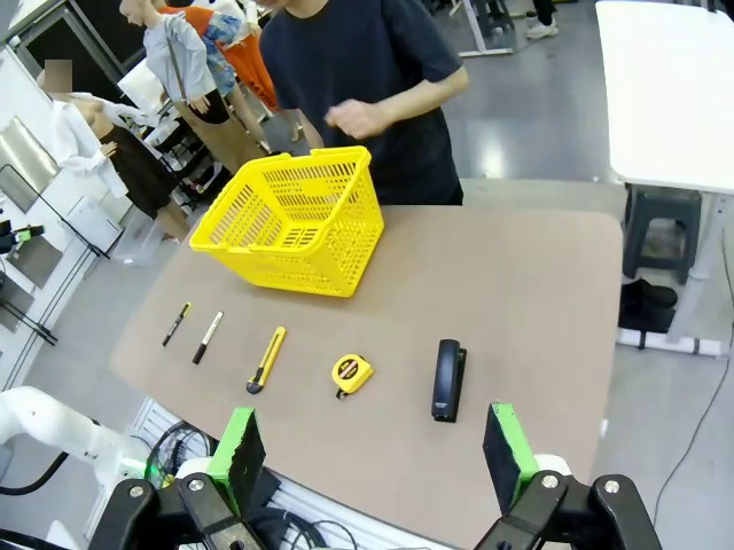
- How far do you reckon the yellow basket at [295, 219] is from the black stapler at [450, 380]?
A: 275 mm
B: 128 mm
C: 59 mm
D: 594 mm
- D
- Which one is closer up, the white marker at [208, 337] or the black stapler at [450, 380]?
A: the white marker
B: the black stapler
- B
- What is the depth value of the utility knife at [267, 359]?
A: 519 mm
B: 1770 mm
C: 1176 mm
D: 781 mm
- D
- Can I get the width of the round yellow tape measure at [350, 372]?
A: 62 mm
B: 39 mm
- A
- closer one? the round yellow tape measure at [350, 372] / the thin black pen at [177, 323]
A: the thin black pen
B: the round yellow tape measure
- B
